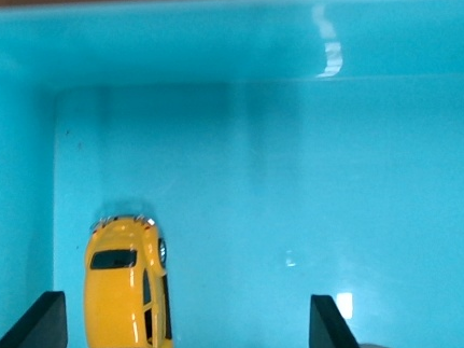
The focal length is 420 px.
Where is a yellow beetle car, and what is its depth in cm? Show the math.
Location: (126, 286)
Edges: (84, 311), (168, 305)
Size in pixels = √((168 - 84)² + (311 - 305)²) = 84 px
Real size ≈ 4.9 cm
Distance from the camera = focal length × real size / size in pixels = 420 × 4.9 / 84 = 24.5 cm
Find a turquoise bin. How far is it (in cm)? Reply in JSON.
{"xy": [353, 145], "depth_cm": 25.6}
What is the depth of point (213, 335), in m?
0.259
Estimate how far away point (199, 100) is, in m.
0.267
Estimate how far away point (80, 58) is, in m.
0.225
